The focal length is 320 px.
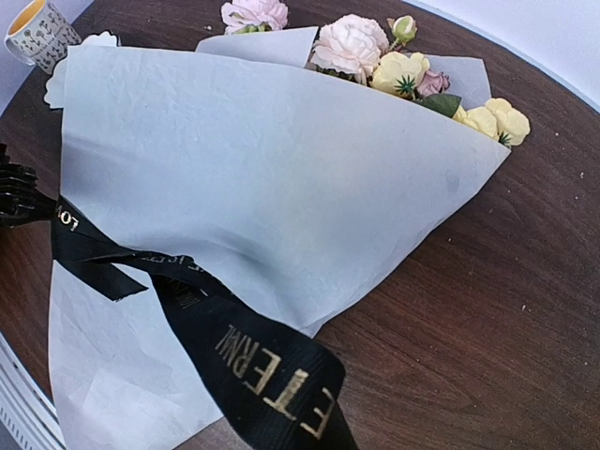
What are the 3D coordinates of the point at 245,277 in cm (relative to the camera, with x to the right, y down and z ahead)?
(-4.5, 4.2, 23.6)

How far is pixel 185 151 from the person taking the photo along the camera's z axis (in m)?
0.216

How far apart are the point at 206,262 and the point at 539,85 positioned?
0.451m

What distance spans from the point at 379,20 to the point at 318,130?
0.260m

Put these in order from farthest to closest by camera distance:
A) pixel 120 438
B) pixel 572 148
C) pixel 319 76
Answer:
pixel 572 148 > pixel 120 438 > pixel 319 76

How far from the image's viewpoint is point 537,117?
0.305 metres

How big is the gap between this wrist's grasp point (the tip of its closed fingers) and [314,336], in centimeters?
17.9

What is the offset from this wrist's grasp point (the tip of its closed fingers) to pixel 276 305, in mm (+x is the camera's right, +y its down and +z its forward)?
(-23, 7, 140)

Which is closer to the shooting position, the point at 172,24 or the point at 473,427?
the point at 473,427

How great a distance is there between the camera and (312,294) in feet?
0.756

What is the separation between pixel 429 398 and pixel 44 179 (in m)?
0.530

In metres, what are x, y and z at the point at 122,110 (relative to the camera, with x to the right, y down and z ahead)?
(-0.135, -0.083, 0.198)

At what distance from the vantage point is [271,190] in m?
0.227

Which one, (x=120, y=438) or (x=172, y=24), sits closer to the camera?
(x=120, y=438)

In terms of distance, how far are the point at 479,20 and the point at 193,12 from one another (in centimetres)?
42.1

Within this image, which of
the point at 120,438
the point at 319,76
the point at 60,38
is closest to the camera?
the point at 319,76

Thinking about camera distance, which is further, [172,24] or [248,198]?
[172,24]

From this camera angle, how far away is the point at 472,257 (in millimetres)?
273

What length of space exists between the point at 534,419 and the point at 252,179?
0.362 meters

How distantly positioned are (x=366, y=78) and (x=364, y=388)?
11.34 inches

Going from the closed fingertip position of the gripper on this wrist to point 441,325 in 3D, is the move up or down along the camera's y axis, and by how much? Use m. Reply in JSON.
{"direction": "down", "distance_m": 0.039}

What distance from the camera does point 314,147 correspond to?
219 mm

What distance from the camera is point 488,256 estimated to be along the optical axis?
272 millimetres

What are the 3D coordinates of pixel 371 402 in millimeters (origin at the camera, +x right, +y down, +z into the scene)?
(60, 160, 248)

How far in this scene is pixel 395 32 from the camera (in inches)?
11.88

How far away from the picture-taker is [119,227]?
21.9 centimetres

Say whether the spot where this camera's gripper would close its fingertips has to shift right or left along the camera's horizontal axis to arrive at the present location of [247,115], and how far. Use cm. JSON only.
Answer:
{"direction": "left", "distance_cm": 4.1}
